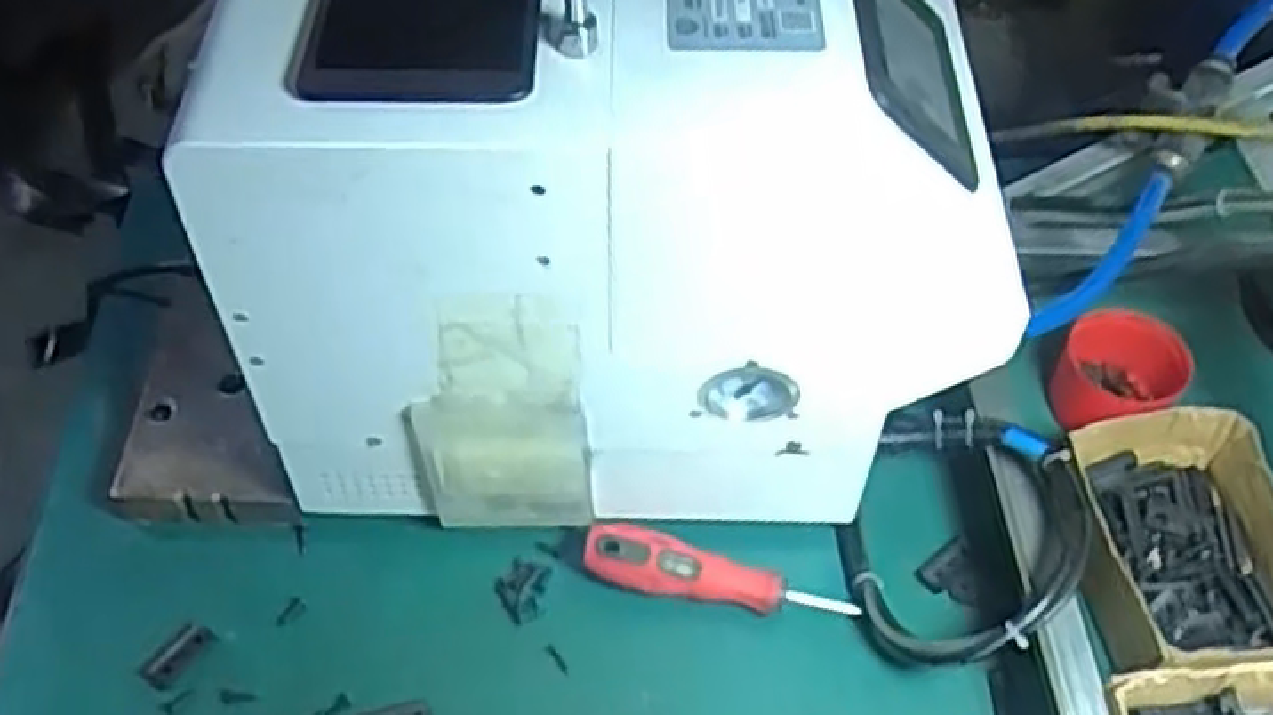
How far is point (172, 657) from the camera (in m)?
0.616
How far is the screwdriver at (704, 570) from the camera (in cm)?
62.5
